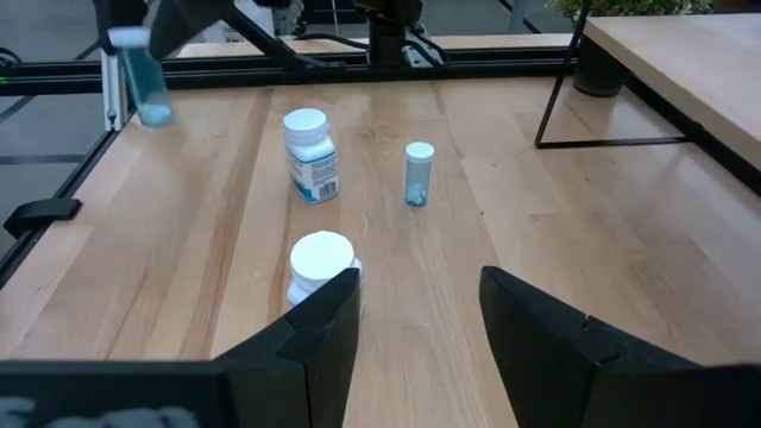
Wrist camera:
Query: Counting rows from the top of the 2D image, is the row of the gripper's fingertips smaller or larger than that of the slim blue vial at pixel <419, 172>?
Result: Larger
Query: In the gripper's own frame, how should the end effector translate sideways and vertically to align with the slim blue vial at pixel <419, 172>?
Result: Right 2.3 centimetres, down 3.4 centimetres
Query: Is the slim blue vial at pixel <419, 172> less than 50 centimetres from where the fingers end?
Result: Yes
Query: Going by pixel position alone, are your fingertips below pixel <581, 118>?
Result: Yes
